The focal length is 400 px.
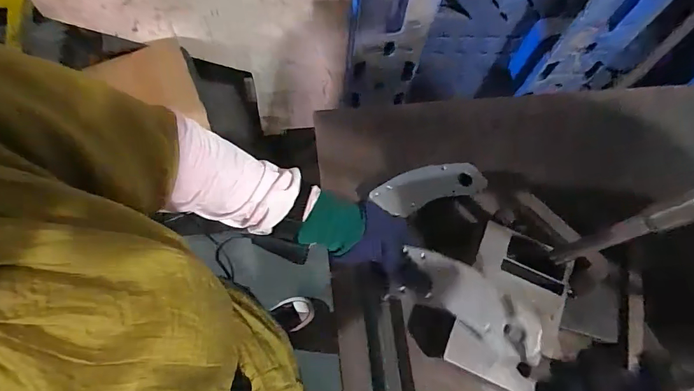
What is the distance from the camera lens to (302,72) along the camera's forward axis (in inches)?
43.67

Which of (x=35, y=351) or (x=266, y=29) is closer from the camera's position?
(x=35, y=351)

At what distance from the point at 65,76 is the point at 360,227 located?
30.2 centimetres

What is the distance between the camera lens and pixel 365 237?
0.458 meters

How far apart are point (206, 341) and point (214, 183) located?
193 mm

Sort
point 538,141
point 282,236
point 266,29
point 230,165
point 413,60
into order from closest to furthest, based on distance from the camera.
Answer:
point 230,165
point 282,236
point 538,141
point 413,60
point 266,29

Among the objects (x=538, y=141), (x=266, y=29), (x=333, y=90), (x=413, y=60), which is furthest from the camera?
(x=333, y=90)

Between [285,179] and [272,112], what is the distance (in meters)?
0.936

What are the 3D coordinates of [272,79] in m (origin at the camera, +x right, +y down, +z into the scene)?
(-0.211, -0.331, 1.149)

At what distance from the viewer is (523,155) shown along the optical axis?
28.53 inches

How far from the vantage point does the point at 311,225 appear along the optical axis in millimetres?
455

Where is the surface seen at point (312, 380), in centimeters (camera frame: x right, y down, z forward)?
(-10.6, 57.3, 125.2)

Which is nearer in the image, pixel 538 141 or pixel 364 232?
pixel 364 232

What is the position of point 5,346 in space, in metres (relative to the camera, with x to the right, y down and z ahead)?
(-0.148, 0.065, 0.175)

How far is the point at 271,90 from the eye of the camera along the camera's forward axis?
1.211 m

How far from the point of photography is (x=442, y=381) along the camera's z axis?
0.523 metres

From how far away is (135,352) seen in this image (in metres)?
0.212

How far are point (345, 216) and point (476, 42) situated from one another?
72.9cm

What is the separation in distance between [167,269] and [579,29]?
2.843 ft

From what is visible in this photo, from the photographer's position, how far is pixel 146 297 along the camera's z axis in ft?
0.766

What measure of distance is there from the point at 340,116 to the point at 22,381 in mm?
628

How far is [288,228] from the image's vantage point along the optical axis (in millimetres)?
460

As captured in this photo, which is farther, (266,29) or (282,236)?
(266,29)
